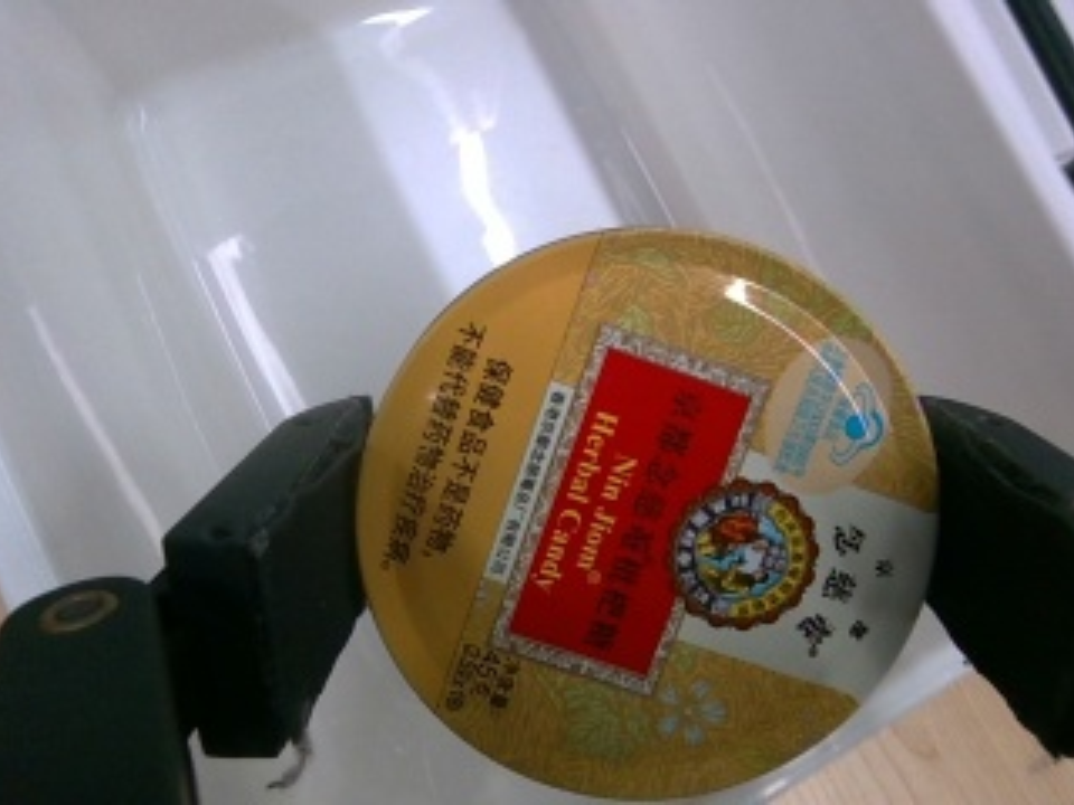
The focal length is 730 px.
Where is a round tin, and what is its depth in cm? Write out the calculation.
Pixel: (646, 511)
Opposite edges: (360, 514), (934, 514)
Size in the image = 934 - 360 = 574 px
Physical size: about 5.8 cm
Distance = focal length * physical size / size in the image = 730 * 5.8 / 574 = 7.4 cm
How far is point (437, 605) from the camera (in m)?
0.073
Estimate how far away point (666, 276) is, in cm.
7.1
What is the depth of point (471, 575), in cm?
7.3
